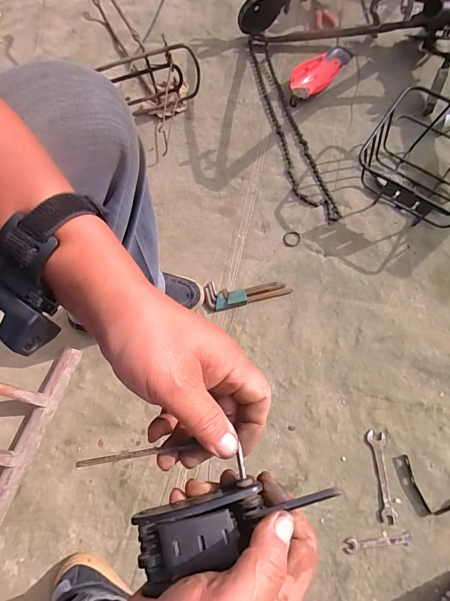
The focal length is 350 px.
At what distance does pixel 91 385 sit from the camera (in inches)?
27.17

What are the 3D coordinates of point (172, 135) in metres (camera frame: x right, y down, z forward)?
(-0.125, -0.392, 0.829)

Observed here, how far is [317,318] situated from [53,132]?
55.8cm

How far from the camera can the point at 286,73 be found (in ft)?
2.662

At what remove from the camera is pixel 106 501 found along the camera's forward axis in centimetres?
63.3

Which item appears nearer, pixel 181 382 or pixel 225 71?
pixel 181 382

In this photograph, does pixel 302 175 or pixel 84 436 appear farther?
pixel 302 175

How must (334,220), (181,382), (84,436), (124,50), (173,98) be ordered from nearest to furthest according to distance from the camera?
(181,382) < (84,436) < (334,220) < (173,98) < (124,50)

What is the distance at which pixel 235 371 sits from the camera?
0.745ft

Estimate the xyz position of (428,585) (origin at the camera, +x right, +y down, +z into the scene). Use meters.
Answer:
(0.341, 0.478, 0.583)

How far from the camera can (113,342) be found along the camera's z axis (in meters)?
0.212

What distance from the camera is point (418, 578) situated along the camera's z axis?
0.585 meters

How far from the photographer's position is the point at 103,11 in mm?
932

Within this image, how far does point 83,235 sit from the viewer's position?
0.226m

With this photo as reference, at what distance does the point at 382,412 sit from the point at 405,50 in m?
0.843

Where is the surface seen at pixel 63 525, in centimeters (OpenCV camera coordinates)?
(-29.0, 40.4, 62.5)

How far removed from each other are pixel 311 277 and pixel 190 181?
351mm

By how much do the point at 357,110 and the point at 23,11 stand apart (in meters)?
0.963

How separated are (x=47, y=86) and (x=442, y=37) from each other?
87.5cm

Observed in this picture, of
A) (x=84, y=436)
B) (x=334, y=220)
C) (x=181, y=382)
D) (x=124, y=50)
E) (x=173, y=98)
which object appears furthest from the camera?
(x=124, y=50)

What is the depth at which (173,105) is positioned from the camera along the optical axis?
0.844 m

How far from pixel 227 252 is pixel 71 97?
48.2cm
